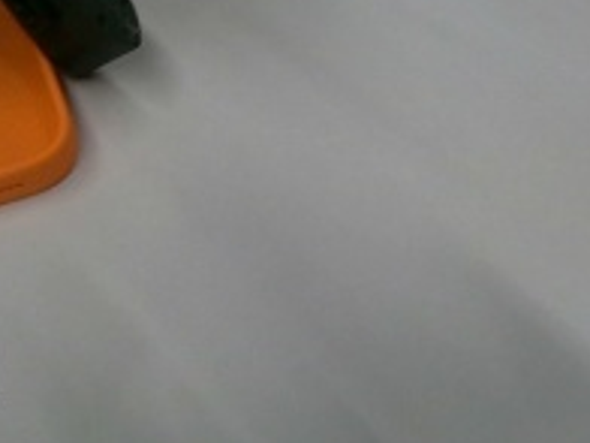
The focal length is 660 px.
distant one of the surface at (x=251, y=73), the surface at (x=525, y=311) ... The surface at (x=251, y=73)
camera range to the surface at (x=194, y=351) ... 140 millimetres
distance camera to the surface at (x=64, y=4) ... 162 millimetres
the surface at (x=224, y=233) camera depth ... 158 millimetres
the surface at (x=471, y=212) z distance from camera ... 168 millimetres
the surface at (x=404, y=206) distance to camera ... 167 millimetres
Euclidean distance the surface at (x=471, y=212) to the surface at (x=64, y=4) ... 115 millimetres
